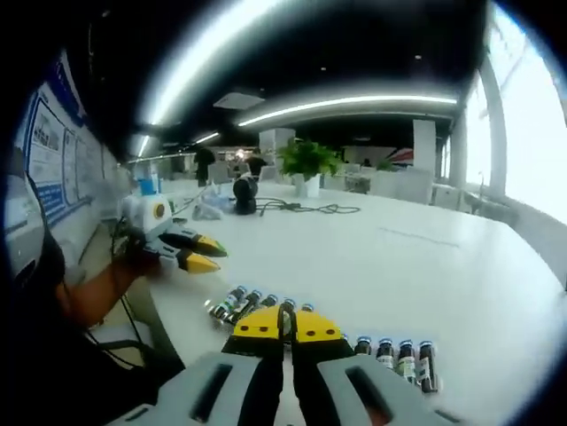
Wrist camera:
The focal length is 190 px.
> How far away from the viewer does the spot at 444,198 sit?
I'd estimate 207 centimeters.
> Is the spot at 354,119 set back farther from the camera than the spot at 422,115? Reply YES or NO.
YES
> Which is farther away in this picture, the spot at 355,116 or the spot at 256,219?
The spot at 355,116, by depth.
